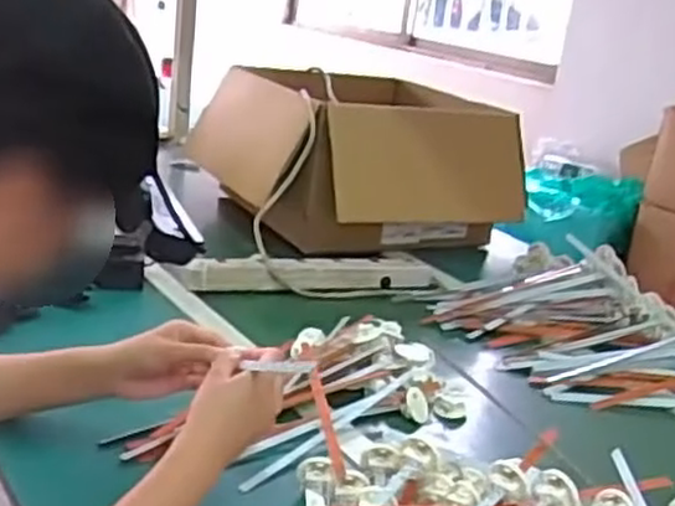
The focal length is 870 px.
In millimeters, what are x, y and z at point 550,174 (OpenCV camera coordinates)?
(631, -234, 2600)

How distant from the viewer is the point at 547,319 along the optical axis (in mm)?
1229

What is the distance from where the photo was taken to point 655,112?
2.464m

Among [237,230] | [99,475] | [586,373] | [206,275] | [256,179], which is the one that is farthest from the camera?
[237,230]

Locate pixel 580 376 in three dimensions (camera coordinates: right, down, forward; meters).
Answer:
(0.300, 0.153, 1.083)

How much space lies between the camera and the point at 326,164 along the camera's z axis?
132.7cm

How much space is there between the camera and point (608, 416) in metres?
1.010

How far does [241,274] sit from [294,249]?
0.590ft

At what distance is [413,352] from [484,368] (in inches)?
6.14

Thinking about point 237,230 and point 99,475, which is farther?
point 237,230

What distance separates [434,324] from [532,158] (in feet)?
5.232

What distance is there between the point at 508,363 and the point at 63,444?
0.564m

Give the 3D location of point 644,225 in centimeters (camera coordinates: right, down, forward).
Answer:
(81.0, -7.4, 231.4)

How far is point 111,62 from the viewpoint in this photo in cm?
57.1

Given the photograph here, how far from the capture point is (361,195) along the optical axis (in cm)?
136.3

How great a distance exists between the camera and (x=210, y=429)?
2.187ft

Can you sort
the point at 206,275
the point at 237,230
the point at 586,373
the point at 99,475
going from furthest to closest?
the point at 237,230
the point at 206,275
the point at 586,373
the point at 99,475

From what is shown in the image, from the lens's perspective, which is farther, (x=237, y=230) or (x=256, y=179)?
(x=237, y=230)

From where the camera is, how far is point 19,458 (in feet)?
2.576

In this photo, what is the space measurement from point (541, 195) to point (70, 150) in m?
2.109

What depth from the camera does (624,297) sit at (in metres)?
1.204

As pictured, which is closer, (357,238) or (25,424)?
(25,424)

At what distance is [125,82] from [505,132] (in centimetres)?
95.2
